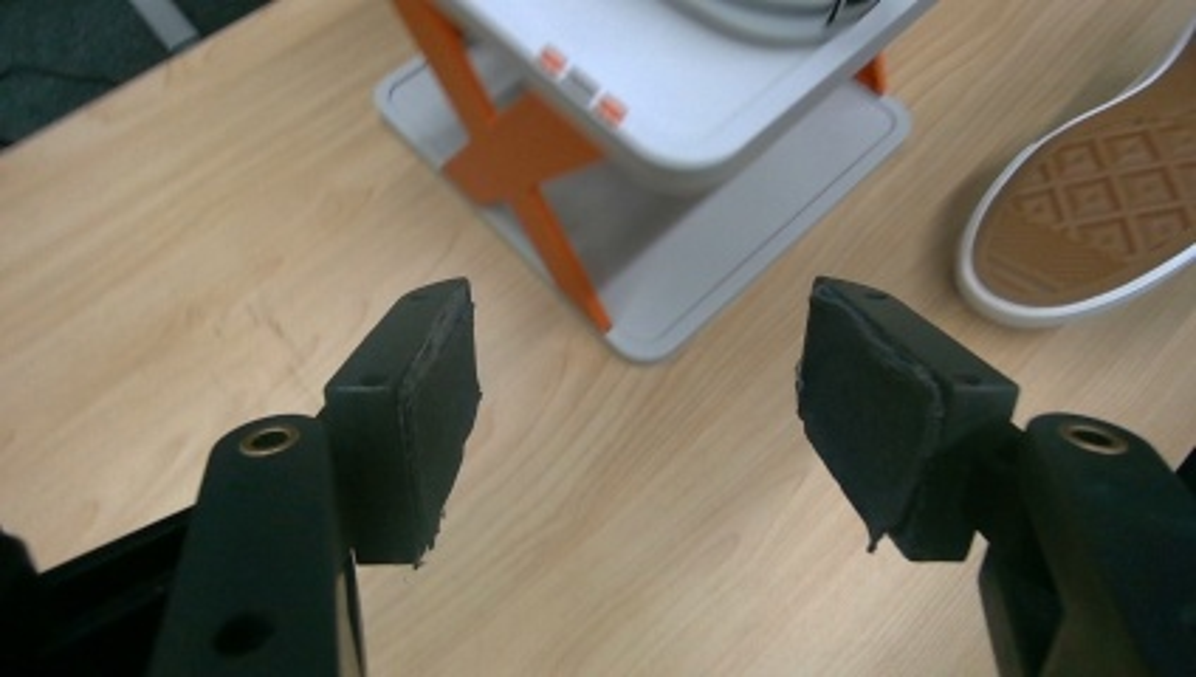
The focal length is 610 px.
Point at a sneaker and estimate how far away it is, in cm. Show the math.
Position in the image: (1081, 227)
Edge pixels: (1056, 129), (1167, 276)
Size in the image = √((1167 - 1056)² + (276 - 129)²) = 184 px
True size ≈ 9.3 cm
Depth = focal length × true size / size in the image = 610 × 9.3 / 184 = 30.8 cm
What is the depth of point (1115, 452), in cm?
6.8
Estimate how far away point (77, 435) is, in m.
0.321
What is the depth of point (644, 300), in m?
0.336
